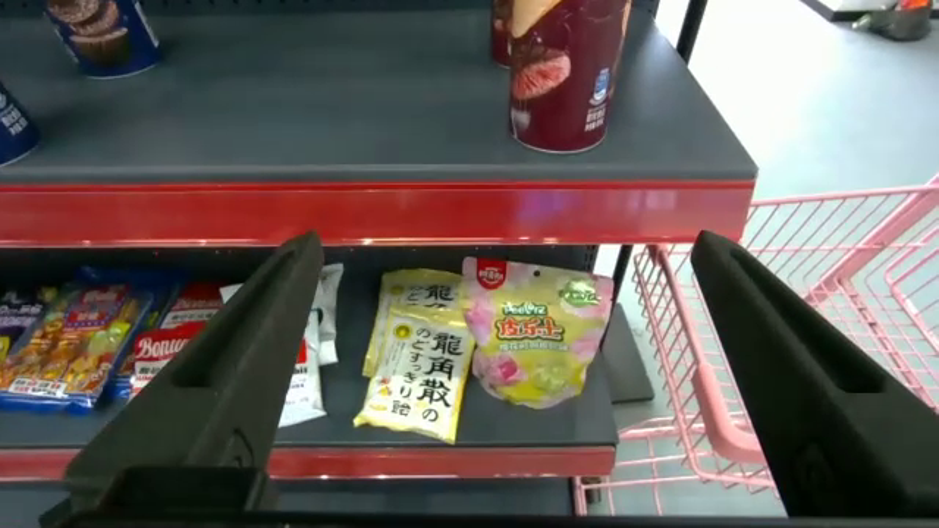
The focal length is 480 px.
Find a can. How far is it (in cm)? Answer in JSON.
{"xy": [568, 31], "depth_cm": 25.3}
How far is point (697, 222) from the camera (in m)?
0.303
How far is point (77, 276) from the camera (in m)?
0.765
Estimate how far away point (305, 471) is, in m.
0.629
